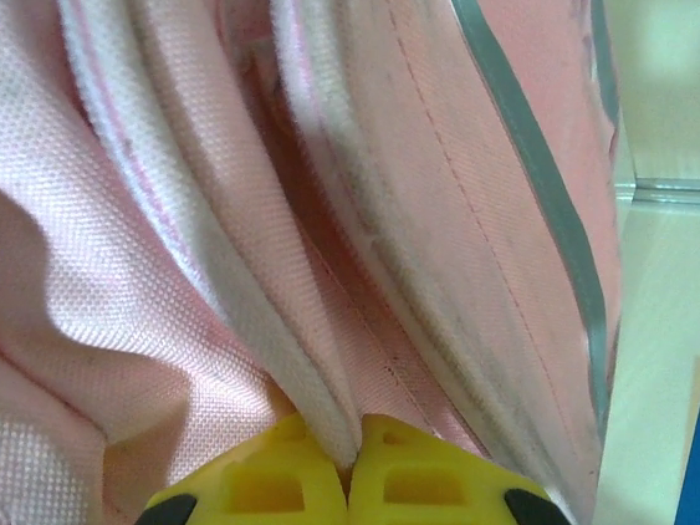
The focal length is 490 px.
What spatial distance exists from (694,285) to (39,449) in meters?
0.799

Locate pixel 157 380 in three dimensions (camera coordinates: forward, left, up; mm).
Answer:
(83, 33, -20)

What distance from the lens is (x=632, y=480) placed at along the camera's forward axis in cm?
61.1

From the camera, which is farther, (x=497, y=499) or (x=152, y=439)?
(x=152, y=439)

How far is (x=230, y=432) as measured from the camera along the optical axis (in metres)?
0.086

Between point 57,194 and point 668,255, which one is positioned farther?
point 668,255

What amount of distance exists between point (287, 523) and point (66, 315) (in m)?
0.047

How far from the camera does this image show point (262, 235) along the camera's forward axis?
68mm

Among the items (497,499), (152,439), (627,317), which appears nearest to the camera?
(497,499)

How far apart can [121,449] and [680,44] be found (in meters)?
0.659

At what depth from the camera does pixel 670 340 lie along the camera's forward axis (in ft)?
2.168

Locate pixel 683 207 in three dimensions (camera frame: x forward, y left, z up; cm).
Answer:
(72.8, -49.6, 8.3)

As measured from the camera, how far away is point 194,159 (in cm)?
6.4

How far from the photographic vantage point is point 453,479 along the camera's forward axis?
0.070 m

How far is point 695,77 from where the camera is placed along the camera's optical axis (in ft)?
1.841

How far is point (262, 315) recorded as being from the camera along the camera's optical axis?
0.225 ft

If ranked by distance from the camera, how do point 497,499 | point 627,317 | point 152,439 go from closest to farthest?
1. point 497,499
2. point 152,439
3. point 627,317

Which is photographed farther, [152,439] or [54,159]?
[152,439]

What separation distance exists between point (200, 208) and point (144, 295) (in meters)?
0.018

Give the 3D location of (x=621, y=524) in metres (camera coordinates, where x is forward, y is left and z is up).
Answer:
(0.597, -0.330, -0.319)

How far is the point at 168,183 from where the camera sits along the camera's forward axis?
2.48 inches

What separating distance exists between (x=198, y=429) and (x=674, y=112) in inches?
28.30
